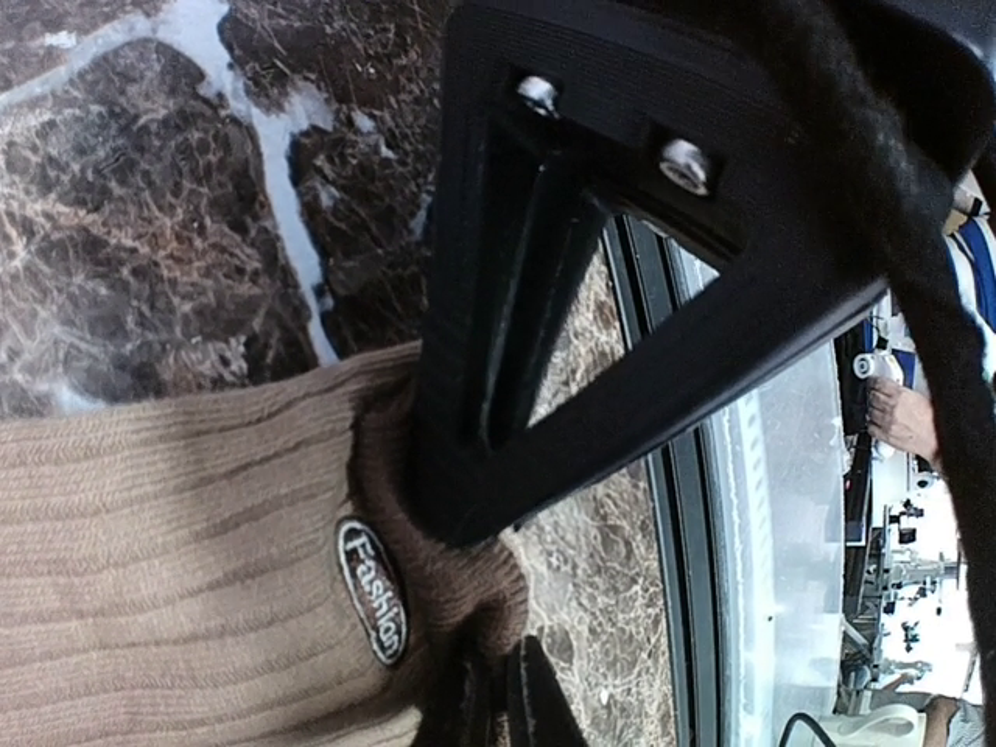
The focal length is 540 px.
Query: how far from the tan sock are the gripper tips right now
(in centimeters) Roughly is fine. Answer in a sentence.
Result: The distance from the fingertips to the tan sock is 6 centimeters.
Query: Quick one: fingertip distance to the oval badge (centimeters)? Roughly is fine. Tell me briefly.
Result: Distance from the fingertips to the oval badge: 3 centimeters.
